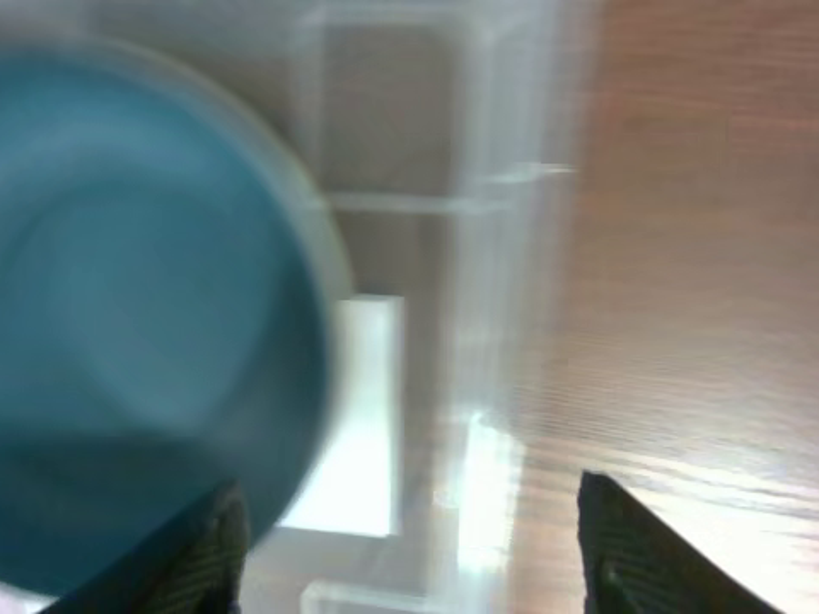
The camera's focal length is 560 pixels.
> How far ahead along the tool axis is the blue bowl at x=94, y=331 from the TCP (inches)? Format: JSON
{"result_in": 6.0}
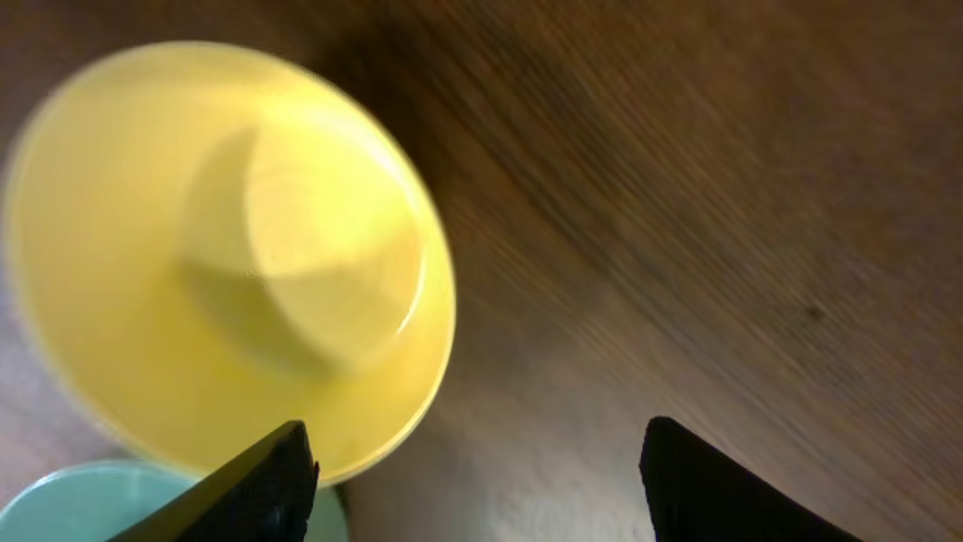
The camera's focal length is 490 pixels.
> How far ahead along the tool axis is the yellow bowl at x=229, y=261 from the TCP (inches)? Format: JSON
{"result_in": 3.3}
